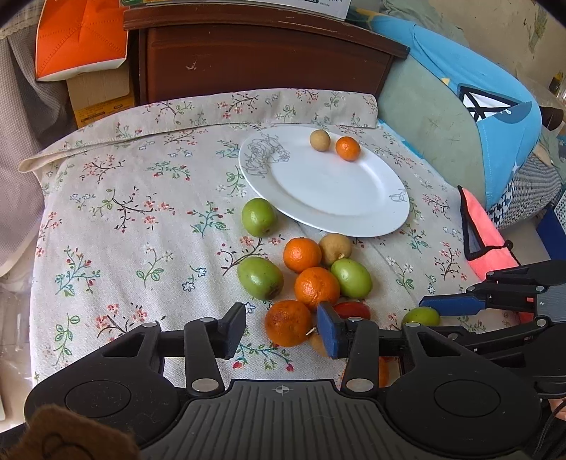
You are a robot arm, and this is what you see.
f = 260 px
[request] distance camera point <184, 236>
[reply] Approximately 211 mm
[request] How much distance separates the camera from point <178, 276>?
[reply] Approximately 187 mm
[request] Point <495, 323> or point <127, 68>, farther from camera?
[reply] Point <127, 68>
